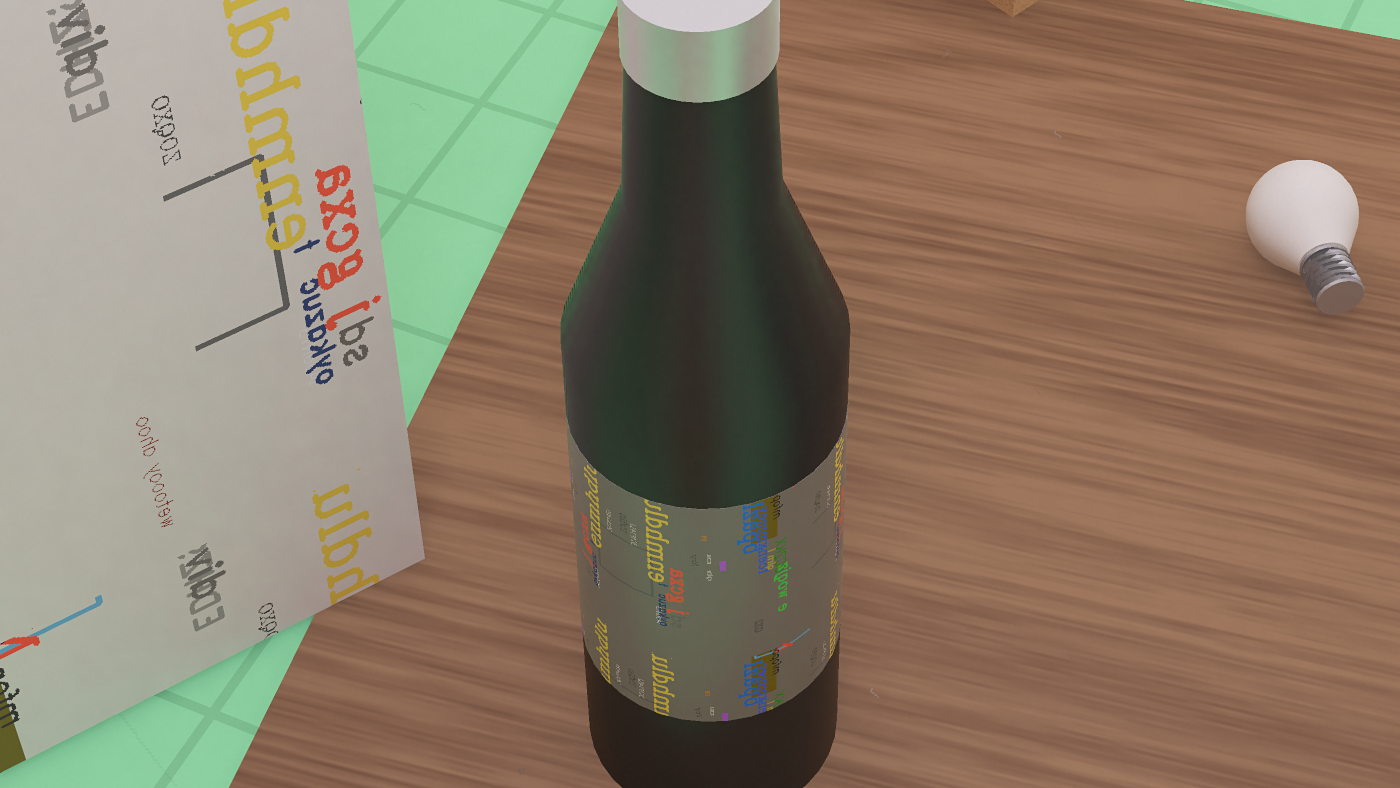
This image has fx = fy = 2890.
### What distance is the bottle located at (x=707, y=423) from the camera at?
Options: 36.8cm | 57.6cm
57.6cm

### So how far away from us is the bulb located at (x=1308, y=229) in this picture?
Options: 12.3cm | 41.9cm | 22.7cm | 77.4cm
77.4cm

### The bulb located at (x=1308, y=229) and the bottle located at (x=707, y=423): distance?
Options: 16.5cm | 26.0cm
26.0cm

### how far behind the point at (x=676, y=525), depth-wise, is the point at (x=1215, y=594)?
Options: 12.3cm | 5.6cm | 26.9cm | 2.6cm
12.3cm

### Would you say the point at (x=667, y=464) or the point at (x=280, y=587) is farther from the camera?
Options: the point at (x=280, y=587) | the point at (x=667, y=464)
the point at (x=280, y=587)

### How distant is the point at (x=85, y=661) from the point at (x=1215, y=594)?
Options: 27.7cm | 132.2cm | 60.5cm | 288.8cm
27.7cm

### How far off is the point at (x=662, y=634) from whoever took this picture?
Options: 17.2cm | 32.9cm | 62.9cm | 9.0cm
62.9cm

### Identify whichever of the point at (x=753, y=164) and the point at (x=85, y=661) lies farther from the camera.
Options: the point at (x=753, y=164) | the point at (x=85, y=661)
the point at (x=85, y=661)

